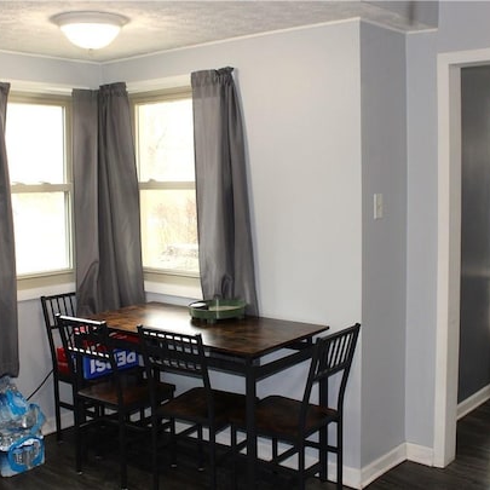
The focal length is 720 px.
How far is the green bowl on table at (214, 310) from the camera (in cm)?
383.5
